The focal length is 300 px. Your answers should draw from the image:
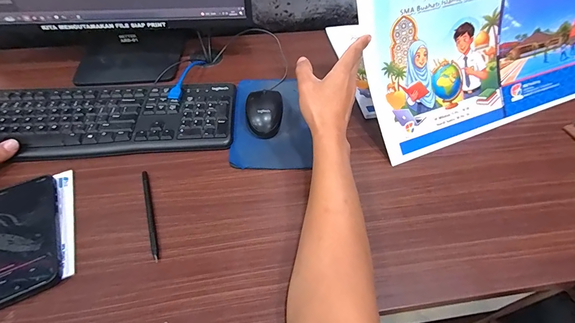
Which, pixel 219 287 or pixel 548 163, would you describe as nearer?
pixel 219 287

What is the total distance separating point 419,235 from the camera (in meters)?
0.38

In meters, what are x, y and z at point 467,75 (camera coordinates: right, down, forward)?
(0.292, -0.140, 0.488)

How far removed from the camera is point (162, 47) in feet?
2.08

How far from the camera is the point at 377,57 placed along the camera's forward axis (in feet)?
1.45

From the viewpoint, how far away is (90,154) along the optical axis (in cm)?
45.3

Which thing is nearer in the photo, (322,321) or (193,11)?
(322,321)

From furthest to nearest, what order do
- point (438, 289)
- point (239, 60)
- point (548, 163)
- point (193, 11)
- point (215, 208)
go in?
point (239, 60) > point (193, 11) > point (548, 163) > point (215, 208) > point (438, 289)

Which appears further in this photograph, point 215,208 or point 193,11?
point 193,11

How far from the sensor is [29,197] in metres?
0.40

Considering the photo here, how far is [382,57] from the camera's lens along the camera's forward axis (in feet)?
1.46

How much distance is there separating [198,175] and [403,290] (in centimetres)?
30.5

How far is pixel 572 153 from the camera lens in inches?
18.58

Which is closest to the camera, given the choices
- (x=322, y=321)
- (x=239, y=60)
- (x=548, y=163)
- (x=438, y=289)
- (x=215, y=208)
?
(x=322, y=321)

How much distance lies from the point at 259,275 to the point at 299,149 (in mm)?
201

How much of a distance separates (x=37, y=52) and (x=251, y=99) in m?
0.51

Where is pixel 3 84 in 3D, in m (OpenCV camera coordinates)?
(-0.551, -0.150, 0.584)

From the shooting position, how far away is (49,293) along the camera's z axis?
0.34 m

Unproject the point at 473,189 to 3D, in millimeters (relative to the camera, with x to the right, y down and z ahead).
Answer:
(264, 40, 428)

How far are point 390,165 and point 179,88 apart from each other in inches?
14.59

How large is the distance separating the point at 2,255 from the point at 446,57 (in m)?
0.65

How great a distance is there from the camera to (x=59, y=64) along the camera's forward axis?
24.24 inches

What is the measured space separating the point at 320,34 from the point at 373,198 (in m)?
0.45
